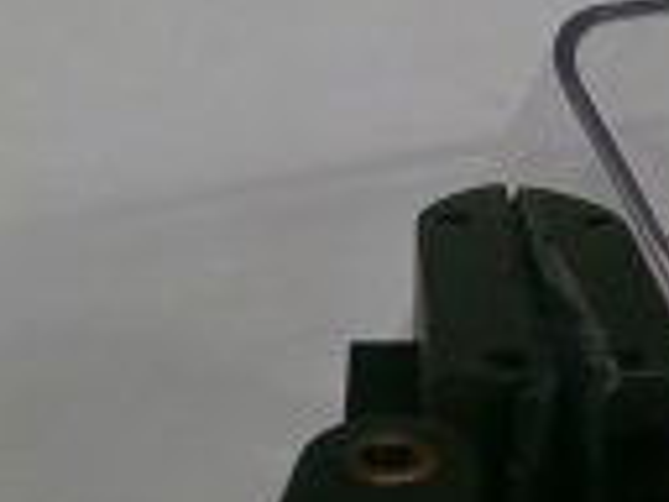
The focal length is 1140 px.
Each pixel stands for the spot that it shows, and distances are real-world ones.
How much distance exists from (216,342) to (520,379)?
0.111 metres

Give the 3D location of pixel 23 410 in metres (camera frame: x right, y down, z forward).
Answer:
(-0.047, 0.025, 0.178)

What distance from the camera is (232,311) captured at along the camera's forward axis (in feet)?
0.635

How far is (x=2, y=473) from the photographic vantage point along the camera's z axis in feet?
0.566

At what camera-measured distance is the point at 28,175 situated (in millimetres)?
200

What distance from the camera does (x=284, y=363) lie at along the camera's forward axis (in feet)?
0.623

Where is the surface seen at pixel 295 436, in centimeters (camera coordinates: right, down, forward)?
(-0.6, 3.0, 18.4)

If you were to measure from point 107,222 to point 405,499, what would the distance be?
0.136 metres

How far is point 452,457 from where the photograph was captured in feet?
0.244

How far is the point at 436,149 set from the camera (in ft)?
0.719

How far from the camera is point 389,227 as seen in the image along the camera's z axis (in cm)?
20.8

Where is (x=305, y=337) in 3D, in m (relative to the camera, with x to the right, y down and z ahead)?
(-0.004, 0.015, 0.193)

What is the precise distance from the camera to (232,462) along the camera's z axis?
180 mm

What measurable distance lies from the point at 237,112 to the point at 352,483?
0.149 meters

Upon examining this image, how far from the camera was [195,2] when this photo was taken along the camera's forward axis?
0.227 meters
